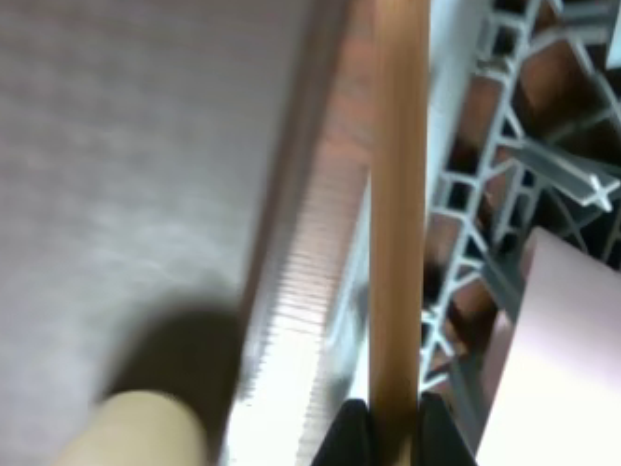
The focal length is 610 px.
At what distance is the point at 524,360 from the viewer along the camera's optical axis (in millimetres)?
161

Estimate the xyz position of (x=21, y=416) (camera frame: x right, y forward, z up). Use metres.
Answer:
(-0.141, 0.316, -0.091)

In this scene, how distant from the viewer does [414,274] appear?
0.277 ft

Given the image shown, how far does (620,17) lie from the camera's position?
0.148 m

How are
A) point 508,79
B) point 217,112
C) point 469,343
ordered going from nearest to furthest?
point 508,79 < point 217,112 < point 469,343

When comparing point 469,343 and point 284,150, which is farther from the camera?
point 469,343

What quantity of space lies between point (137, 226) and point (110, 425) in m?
0.087

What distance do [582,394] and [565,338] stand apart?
0.62 inches

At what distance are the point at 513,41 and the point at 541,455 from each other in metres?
0.162

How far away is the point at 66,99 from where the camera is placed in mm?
270

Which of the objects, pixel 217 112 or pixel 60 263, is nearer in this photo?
pixel 217 112

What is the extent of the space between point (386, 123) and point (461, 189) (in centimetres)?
19.0

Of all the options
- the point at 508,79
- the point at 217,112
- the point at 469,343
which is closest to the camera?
the point at 508,79

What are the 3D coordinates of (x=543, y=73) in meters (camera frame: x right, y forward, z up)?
(0.100, 0.248, 0.068)

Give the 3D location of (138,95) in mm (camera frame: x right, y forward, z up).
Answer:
(-72, 267, 59)

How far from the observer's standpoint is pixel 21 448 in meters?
0.322

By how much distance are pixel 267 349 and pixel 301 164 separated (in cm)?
9.2

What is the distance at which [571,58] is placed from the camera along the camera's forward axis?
9.67 inches

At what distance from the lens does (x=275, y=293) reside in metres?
0.288

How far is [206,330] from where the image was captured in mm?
297

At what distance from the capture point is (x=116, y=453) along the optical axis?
0.813 ft

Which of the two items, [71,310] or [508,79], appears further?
[71,310]

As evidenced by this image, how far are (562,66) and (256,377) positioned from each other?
0.202 metres
